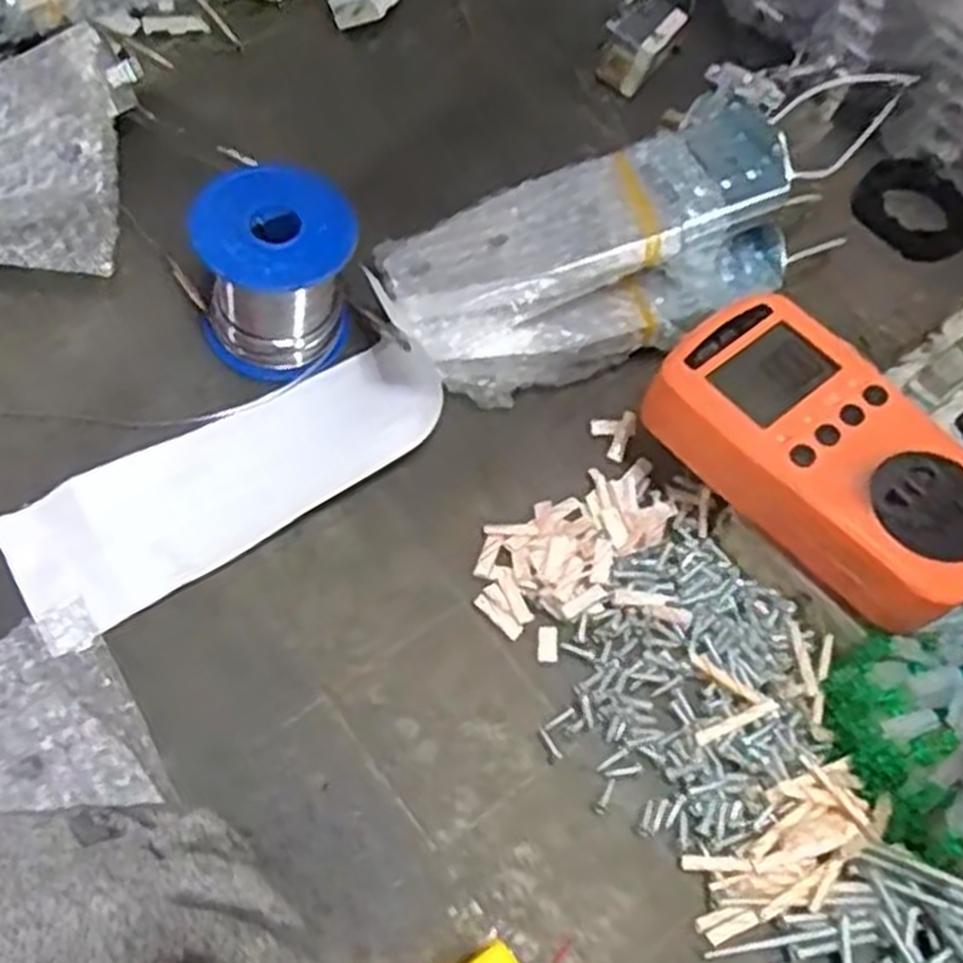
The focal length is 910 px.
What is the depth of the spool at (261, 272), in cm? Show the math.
Edge pixels: (272, 163), (272, 381)
Real size ≈ 9.0 cm
Apparent size = 381 - 163 = 218 px
Distance = focal length * real size / apparent size = 910 * 9.0 / 218 = 37.6 cm
